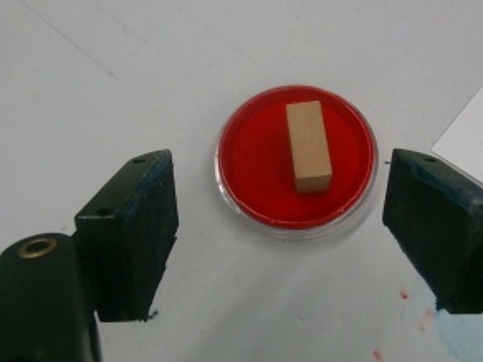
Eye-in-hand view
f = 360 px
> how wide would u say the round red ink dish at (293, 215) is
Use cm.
7.8 centimetres
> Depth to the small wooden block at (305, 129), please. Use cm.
15.3 centimetres
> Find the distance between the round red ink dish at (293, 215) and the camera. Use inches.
6.5 inches
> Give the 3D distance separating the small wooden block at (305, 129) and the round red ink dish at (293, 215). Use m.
0.040 metres
